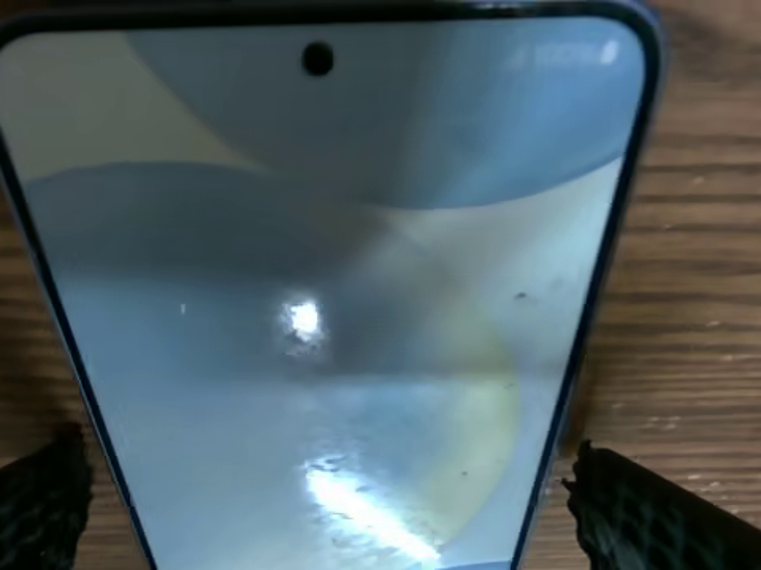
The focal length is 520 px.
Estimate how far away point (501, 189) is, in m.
0.069
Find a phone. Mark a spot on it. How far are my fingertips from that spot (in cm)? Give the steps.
Where the fingertips would meet: pixel (329, 468), depth ≈ 9.5 cm
Phone: pixel (317, 182), depth ≈ 6.8 cm
Ahead = object depth - fingertip depth = 6.8 - 9.5 = -2.7 cm
Right of the fingertips ≈ -0.1 cm
Down from the fingertips ≈ -4.7 cm
Straight-line distance = √(ahead² + right² + down²) = √((-2.7)² + (-0.1)² + (-4.7)²) = 5.4 cm
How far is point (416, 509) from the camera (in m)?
0.104
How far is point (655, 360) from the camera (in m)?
0.090
